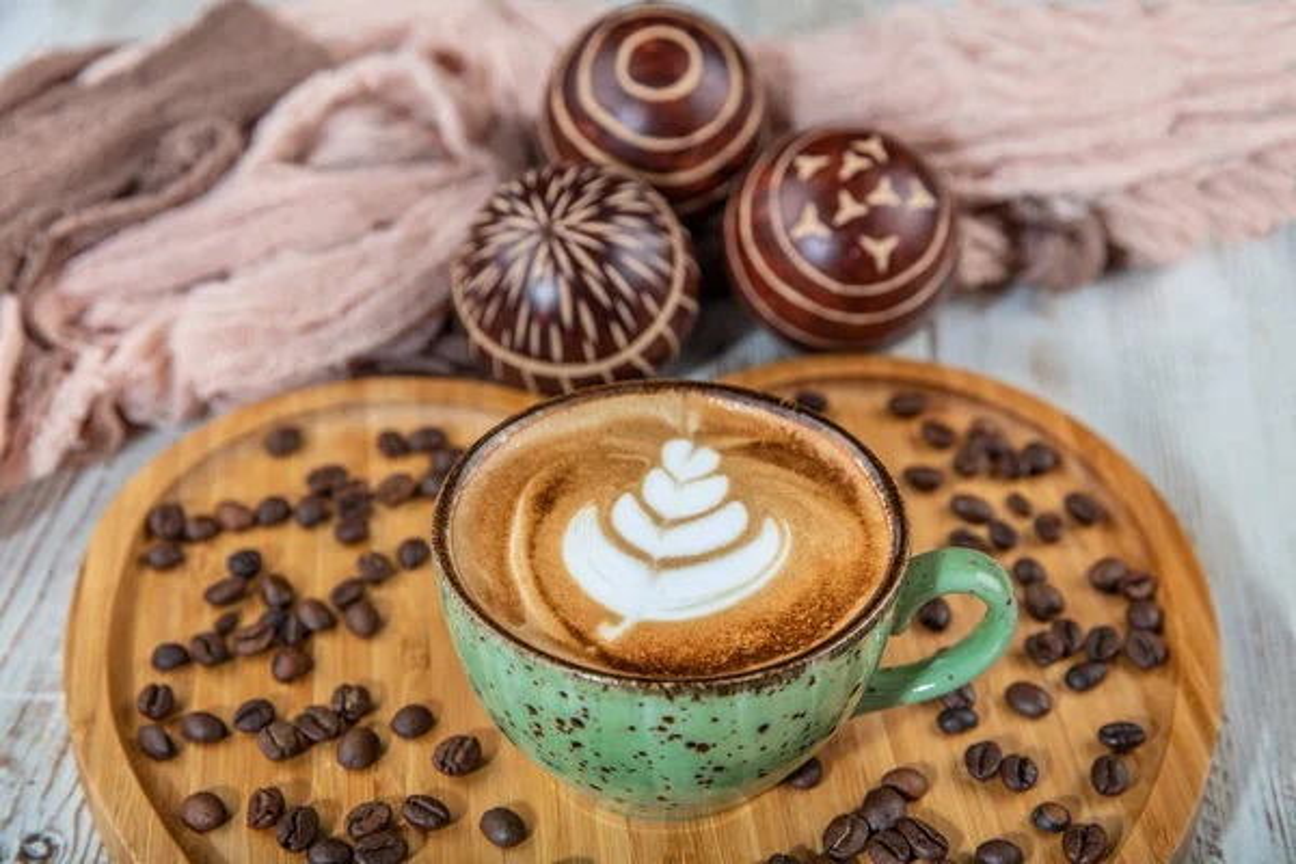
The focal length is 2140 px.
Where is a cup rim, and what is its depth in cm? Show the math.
Pixel: (679, 681)
Endpoints: (433, 521), (908, 556)
Apparent size = √((908 - 433)² + (556 - 521)²) = 476 px
Actual size ≈ 10.1 cm
Distance from the camera = focal length × actual size / apparent size = 2140 × 10.1 / 476 = 45.4 cm
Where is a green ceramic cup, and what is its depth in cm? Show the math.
Pixel: (722, 711)
Endpoints: (480, 694), (1011, 633)
Apparent size = √((1011 - 480)² + (694 - 633)²) = 534 px
Actual size ≈ 11.4 cm
Distance from the camera = focal length × actual size / apparent size = 2140 × 11.4 / 534 = 45.7 cm
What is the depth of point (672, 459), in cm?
49.4
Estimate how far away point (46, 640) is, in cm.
57.8
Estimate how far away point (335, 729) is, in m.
0.516
